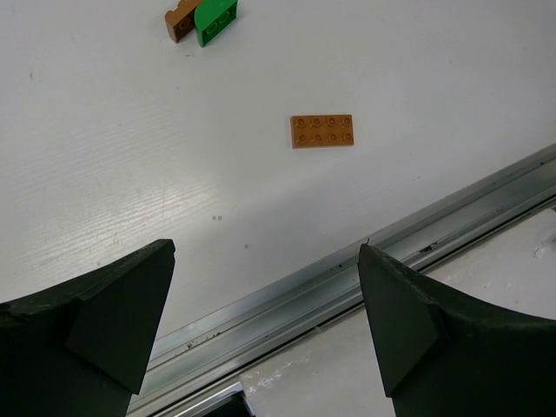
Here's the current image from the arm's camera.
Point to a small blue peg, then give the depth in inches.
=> Not in the image
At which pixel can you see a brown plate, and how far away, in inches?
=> (322, 131), 13.6in
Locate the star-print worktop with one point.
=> Not in frame
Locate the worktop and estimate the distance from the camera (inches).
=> (130, 130), 12.6in
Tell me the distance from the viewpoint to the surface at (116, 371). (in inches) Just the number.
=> 3.9
